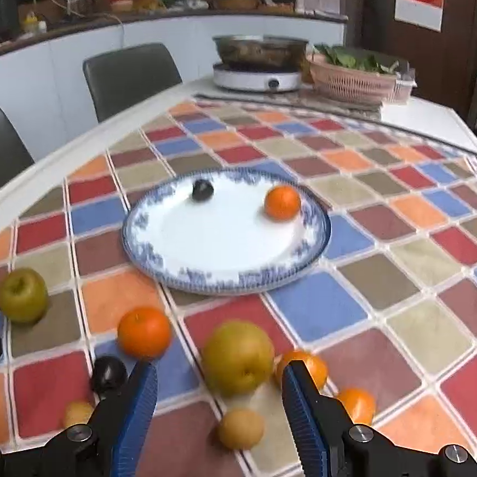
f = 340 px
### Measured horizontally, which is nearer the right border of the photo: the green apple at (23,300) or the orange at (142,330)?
The orange.

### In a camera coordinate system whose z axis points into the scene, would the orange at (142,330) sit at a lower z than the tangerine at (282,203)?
Yes.

